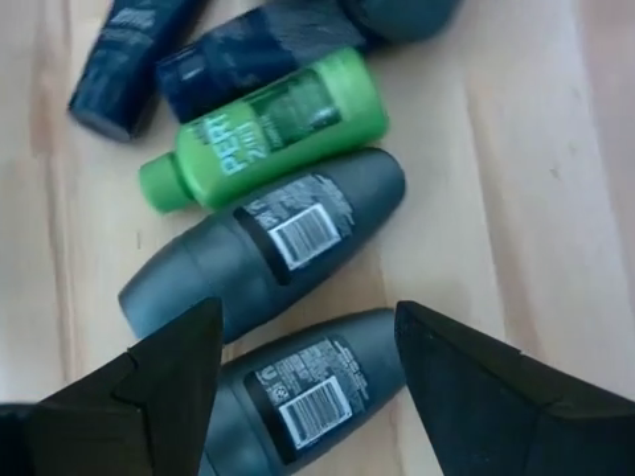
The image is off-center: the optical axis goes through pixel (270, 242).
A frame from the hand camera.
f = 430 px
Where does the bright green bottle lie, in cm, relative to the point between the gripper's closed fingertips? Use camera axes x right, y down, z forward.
(-1.1, -6.2, 4.8)
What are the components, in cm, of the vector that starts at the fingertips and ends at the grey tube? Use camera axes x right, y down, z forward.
(0.1, 3.1, 3.0)
